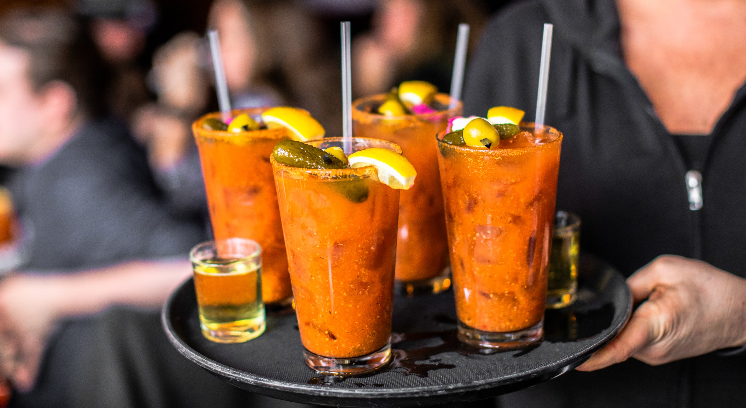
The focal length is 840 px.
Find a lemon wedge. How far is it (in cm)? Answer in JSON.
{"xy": [386, 166], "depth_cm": 55.8}
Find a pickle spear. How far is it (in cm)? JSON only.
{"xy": [320, 163], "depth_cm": 56.1}
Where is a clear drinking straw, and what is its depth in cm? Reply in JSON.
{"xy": [347, 91], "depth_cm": 61.4}
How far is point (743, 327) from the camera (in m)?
0.740
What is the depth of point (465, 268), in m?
0.625
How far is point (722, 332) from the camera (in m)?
0.729
